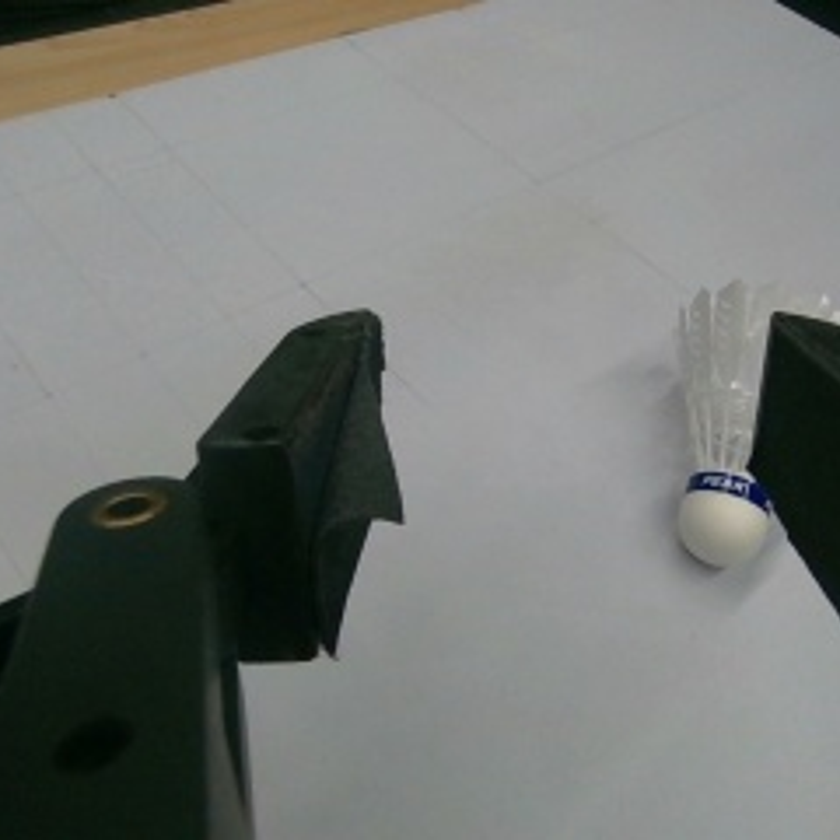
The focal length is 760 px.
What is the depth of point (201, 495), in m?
0.079
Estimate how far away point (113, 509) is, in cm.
7.6
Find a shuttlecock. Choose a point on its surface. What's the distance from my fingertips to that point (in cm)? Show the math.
Where the fingertips would meet: at (566, 388), depth ≈ 10.8 cm
Shuttlecock: at (726, 516), depth ≈ 21.3 cm
Forward = object depth - fingertip depth = 21.3 - 10.8 = 10.5 cm
Right of the fingertips ≈ 4.9 cm
Down from the fingertips ≈ 3.1 cm
Total distance = sqrt(forward^2 + right^2 + down^2) = sqrt(10.5^2 + 4.9^2 + 3.1^2) = 12.0 cm
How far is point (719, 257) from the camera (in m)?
0.326
